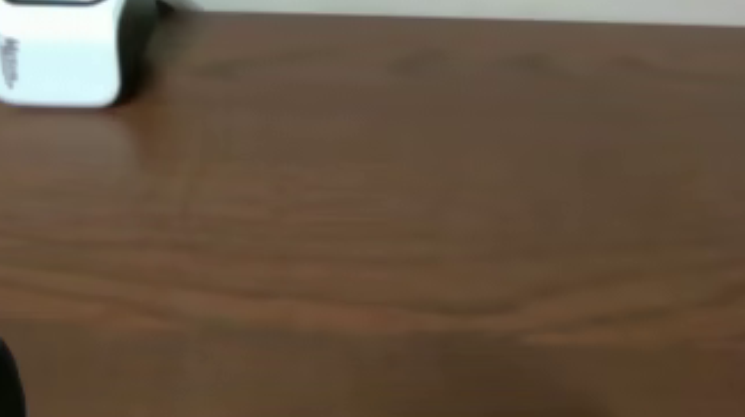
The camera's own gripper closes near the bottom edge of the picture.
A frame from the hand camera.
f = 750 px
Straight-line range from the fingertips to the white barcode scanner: 41.9 cm.
